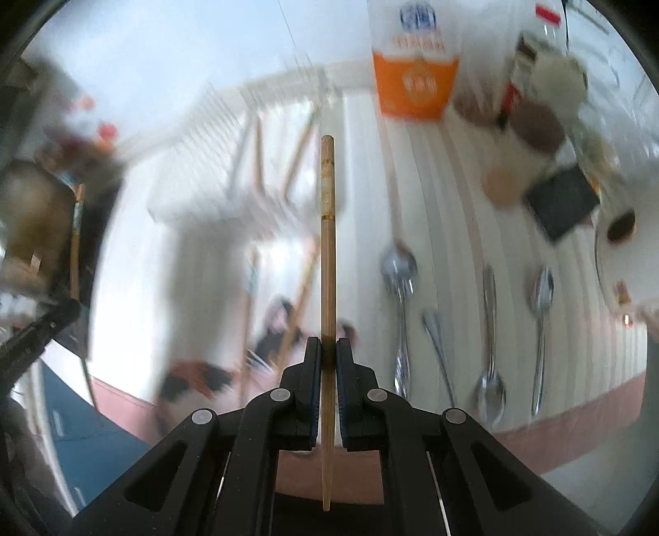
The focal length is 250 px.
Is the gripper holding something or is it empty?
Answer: The gripper is holding a thin wooden stick, such as a chopstick.
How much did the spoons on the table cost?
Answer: The photo can't show what the spoons cost.
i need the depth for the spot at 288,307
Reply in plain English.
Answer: Around 25.6cm.
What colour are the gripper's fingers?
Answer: The gripper's fingers are black.
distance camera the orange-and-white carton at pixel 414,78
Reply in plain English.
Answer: That's 23.3cm.
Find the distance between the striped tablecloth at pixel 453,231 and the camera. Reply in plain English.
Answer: That's 23.9cm.
